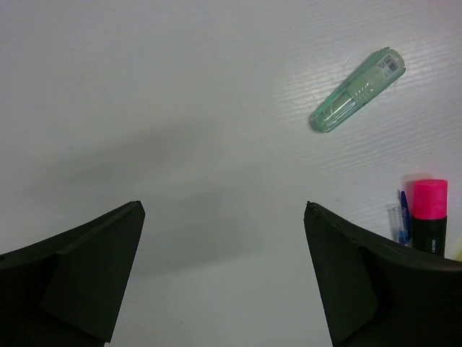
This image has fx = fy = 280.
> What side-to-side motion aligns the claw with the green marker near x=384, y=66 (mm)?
Right by 129mm.
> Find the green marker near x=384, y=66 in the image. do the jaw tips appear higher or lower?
Lower.
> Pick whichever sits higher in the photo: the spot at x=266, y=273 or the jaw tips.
The jaw tips.
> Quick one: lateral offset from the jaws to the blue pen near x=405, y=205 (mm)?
Right by 163mm.
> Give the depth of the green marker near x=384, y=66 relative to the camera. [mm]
226mm.
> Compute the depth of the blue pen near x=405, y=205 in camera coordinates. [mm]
255mm.
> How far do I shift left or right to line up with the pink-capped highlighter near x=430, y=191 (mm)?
Right by 177mm.
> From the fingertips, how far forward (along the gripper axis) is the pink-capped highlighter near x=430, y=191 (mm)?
60mm.
